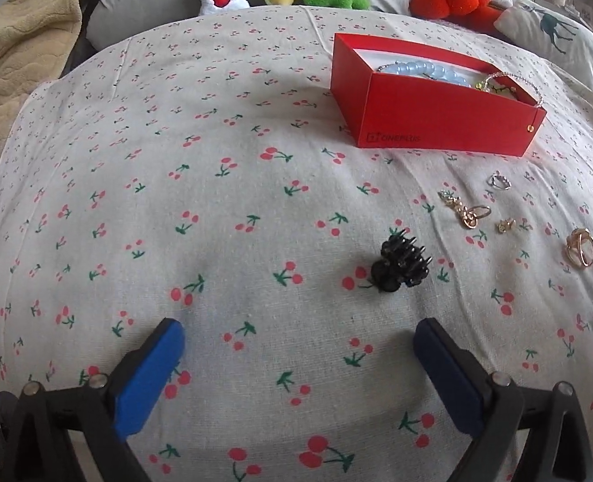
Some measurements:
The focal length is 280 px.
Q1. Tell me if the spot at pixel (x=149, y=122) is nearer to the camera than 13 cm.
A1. nope

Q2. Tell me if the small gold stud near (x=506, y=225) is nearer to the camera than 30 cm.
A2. yep

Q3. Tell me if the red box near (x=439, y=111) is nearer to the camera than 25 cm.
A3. yep

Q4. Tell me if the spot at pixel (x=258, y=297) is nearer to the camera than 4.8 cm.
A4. nope

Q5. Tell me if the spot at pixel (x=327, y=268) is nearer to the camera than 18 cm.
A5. yep

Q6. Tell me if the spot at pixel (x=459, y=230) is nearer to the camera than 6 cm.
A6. nope

